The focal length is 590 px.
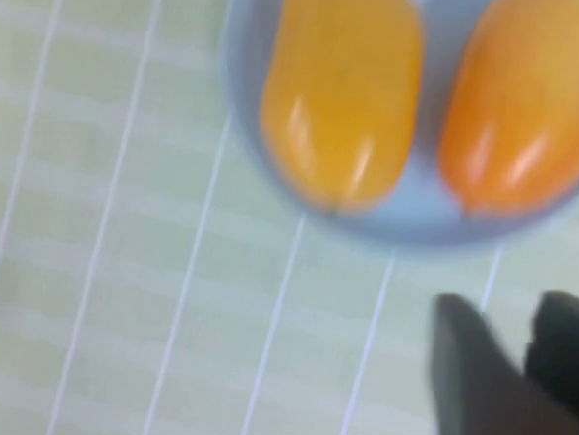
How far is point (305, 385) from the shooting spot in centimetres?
30.2

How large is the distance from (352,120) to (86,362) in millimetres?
181

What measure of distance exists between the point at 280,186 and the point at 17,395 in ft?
0.566

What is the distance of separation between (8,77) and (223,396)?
19.3cm

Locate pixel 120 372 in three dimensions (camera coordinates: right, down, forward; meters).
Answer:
(-0.086, 0.079, 0.301)

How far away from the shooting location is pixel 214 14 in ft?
0.964

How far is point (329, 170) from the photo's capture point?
26.0 cm

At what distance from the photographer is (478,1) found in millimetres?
293

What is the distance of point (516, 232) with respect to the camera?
300 mm

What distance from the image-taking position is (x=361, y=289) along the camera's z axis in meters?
0.300

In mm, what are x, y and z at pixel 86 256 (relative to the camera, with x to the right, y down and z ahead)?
(-103, 20, 298)

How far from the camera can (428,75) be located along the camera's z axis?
295 millimetres

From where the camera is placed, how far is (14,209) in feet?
0.974

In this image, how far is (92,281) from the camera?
29.9cm

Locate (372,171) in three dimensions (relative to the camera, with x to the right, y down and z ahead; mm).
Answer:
(36, -20, 260)

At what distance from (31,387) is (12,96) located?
14.7cm

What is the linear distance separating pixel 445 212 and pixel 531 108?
6.7 cm
